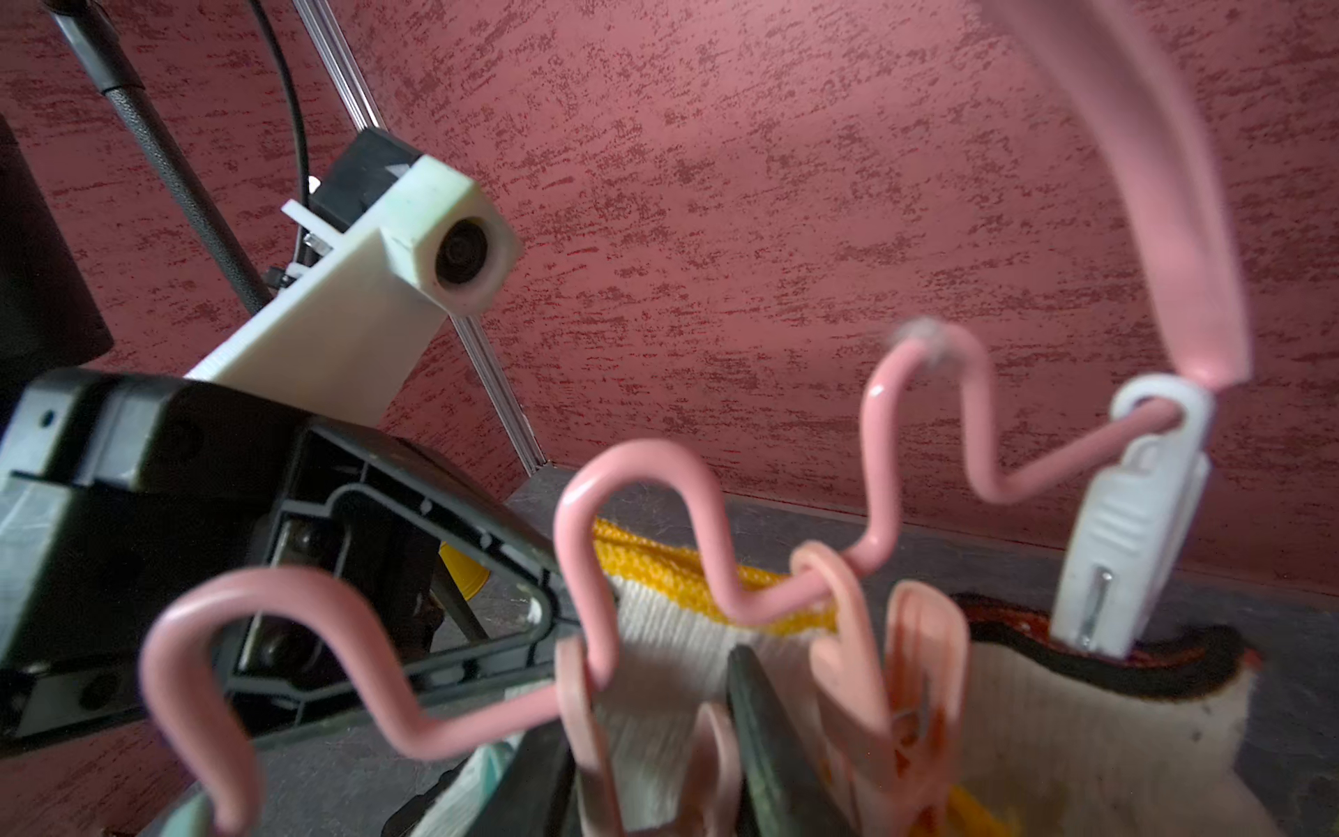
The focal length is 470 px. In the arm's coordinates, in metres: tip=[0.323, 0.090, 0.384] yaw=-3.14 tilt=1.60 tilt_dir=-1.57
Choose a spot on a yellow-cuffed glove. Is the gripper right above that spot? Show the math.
Yellow-cuffed glove: pixel (674, 623)
Where the gripper would land: (664, 677)
Error right in the picture ≈ 0.004 m
Error up in the picture ≈ 0.007 m
Picture right, in the arm's axes = (cos(yaw), sin(yaw)) = (cos(-3.14), sin(-3.14)) = (-1.000, -0.002)
Picture up, in the arm's axes = (-sin(yaw), cos(yaw)) = (0.002, -1.000)
Move = error right × picture right + error up × picture up = 0.004 × (-1.000, -0.002) + 0.007 × (0.002, -1.000) = (-0.004, -0.007) m
Goal = tip + move = (0.323, 0.090) + (-0.004, -0.007) = (0.319, 0.083) m
Length of the move = √((-0.004)² + (-0.007)²) = 0.008 m
Lined up (within 0.02 m)? 0.008 < 0.02, so yes
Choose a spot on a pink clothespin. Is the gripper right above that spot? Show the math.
Pink clothespin: pixel (579, 710)
Where the gripper would land: (664, 677)
Error right in the picture ≈ -0.009 m
Error up in the picture ≈ -0.016 m
Picture right, in the arm's axes = (cos(yaw), sin(yaw)) = (cos(-3.14), sin(-3.14)) = (-1.000, -0.002)
Picture up, in the arm's axes = (-sin(yaw), cos(yaw)) = (0.002, -1.000)
Move = error right × picture right + error up × picture up = -0.009 × (-1.000, -0.002) + (-0.016) × (0.002, -1.000) = (0.009, 0.016) m
Goal = tip + move = (0.323, 0.090) + (0.009, 0.016) = (0.332, 0.106) m
Length of the move = √(0.009² + 0.016²) = 0.018 m
Lined up (within 0.02 m)? 0.018 < 0.02, so yes
